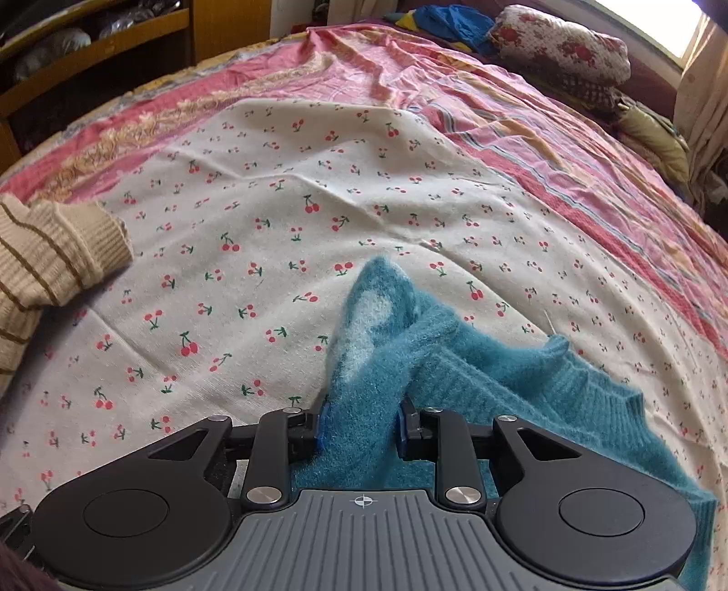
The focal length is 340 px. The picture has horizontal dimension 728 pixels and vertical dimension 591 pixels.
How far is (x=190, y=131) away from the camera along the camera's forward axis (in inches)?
13.33

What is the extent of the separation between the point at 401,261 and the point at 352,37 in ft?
2.56

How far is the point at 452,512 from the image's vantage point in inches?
2.11

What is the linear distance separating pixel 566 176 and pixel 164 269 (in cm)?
53.8

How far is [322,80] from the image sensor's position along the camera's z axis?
46.5 cm

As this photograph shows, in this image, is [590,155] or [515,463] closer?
[515,463]

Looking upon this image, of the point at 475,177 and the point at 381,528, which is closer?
the point at 381,528

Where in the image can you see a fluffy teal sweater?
(509, 382)

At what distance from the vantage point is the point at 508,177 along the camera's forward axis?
1.254 feet

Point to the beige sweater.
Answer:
(50, 264)

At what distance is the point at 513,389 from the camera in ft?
0.71

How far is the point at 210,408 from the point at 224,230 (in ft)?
0.46

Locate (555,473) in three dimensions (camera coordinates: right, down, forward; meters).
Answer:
(0.039, 0.033, 0.056)

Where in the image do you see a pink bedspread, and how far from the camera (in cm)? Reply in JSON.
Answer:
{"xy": [523, 118], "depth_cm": 51.3}

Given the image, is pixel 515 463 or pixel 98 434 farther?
pixel 98 434

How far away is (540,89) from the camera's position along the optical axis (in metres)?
1.03

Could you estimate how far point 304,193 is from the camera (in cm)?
27.5

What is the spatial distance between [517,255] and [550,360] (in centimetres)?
12.2

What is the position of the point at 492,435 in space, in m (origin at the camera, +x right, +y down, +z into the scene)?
(0.035, 0.033, 0.084)

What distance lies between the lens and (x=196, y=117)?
0.37 m

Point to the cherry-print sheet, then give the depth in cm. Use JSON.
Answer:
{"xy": [282, 218], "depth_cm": 26.7}
